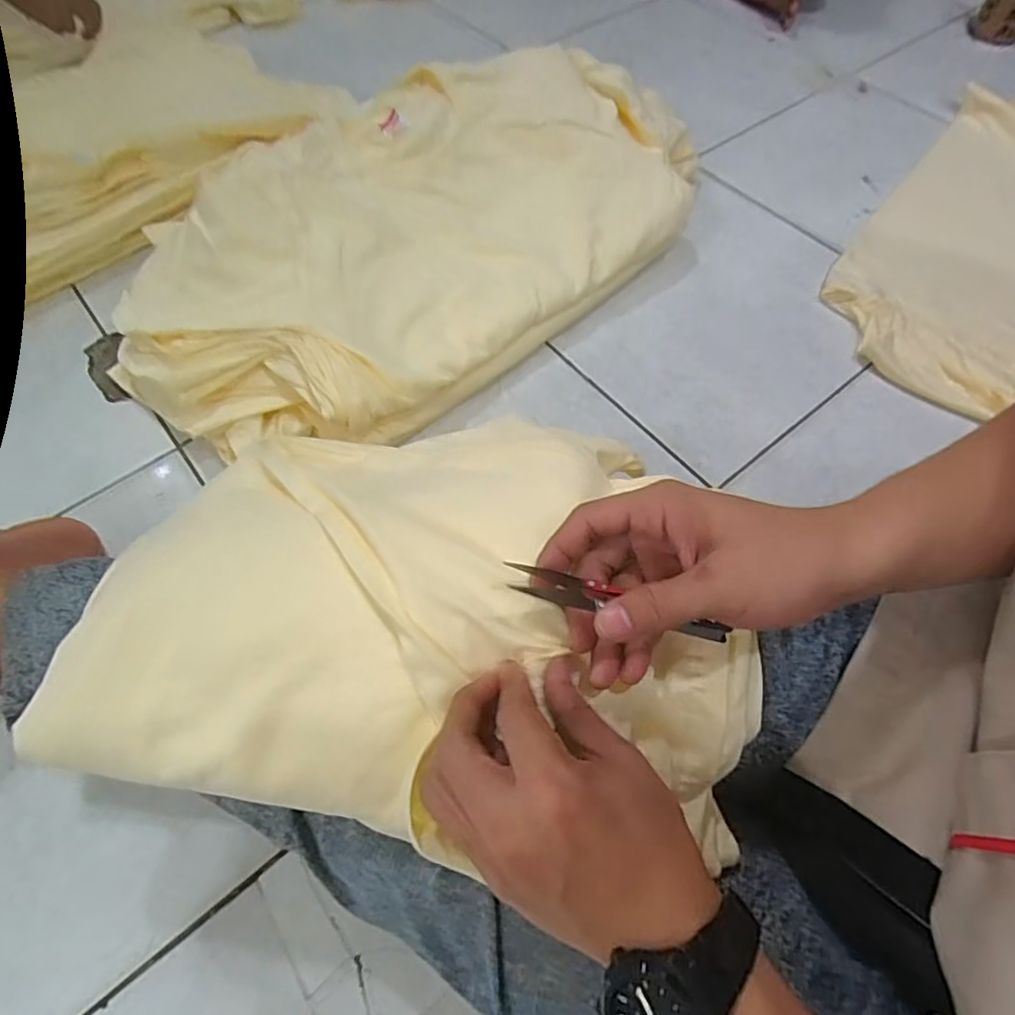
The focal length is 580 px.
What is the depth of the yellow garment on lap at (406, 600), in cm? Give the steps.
Opposite edges: (47, 665), (738, 845)
Physical span ≈ 41.6 cm
Span in pixels = √((738 - 47)² + (845 - 665)²) = 714 px
Depth = focal length × physical span / span in pixels = 580 × 41.6 / 714 = 33.8 cm
